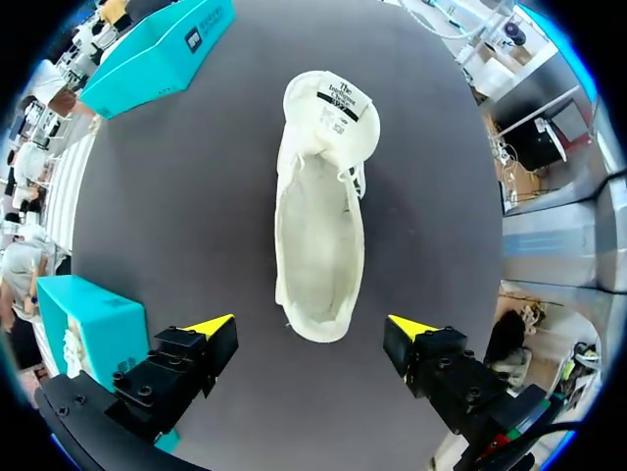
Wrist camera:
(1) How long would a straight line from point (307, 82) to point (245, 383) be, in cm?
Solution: 36.3
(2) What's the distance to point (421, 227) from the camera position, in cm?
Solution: 27.1
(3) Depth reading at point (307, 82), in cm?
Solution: 11.1
